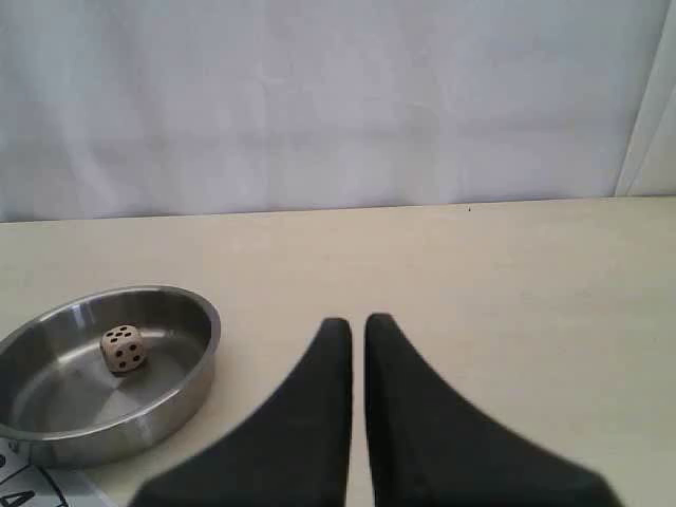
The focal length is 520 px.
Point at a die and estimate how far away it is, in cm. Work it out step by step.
Location: (123, 349)
Endpoints: (115, 327), (130, 370)
Span in the image = sqrt((130 - 115)^2 + (370 - 327)^2) = 46 px
Real span ≈ 3.8 cm
Depth = focal length * real span / span in the image = 520 * 3.8 / 46 = 43.0 cm
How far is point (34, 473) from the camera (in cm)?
35.1
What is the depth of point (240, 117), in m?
0.663
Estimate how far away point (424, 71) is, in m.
0.631
